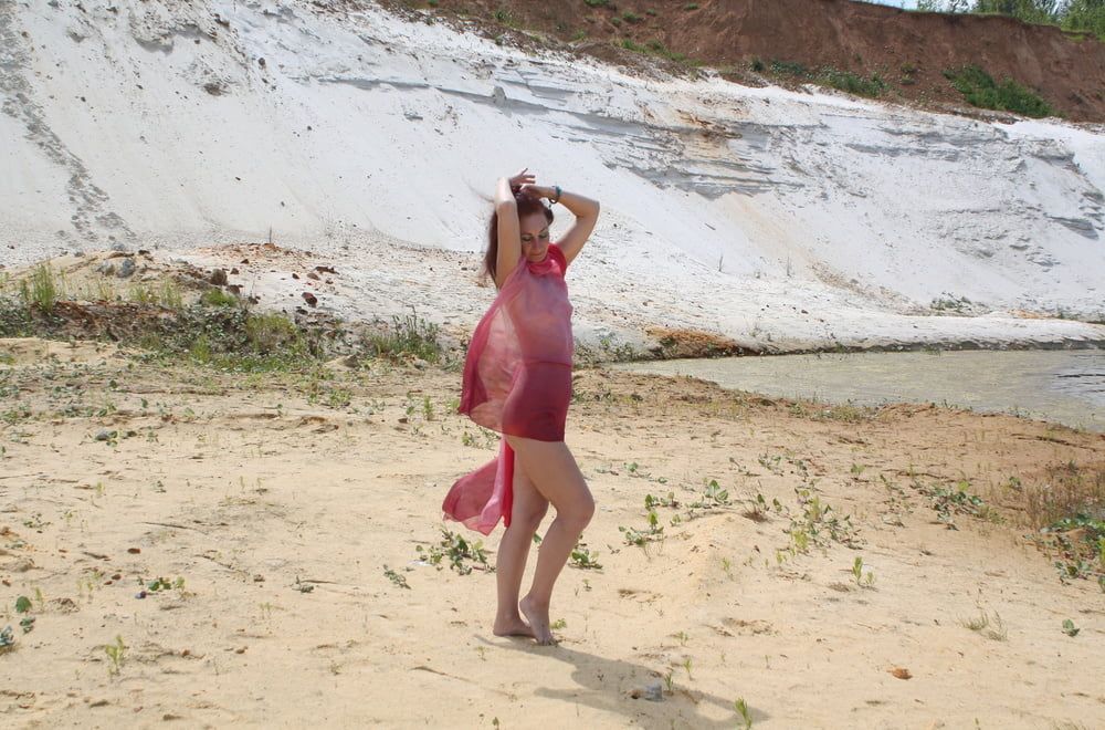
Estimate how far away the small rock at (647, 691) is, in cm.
379.5
